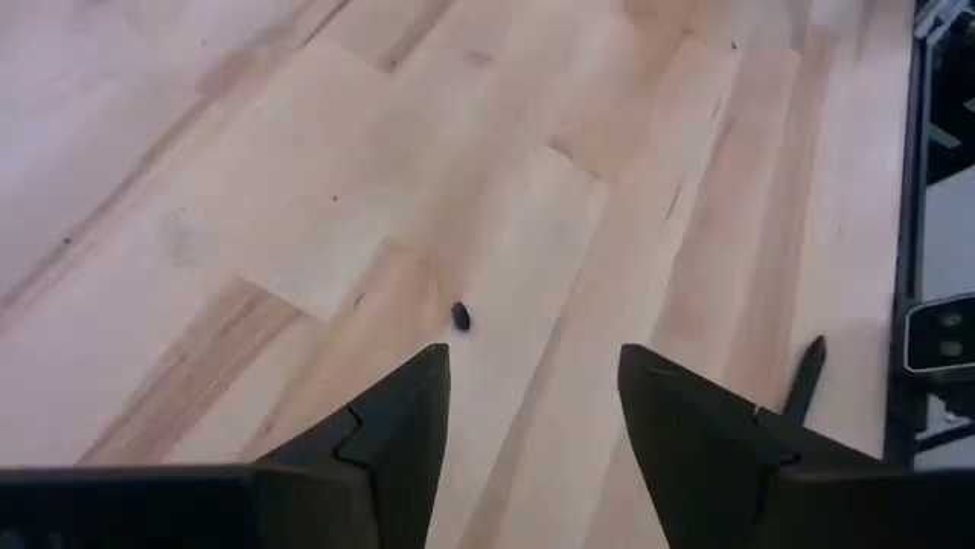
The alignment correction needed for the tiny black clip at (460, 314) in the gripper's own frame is 2.4 cm to the left and 3.6 cm down.
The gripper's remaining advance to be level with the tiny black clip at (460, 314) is 10.5 cm.
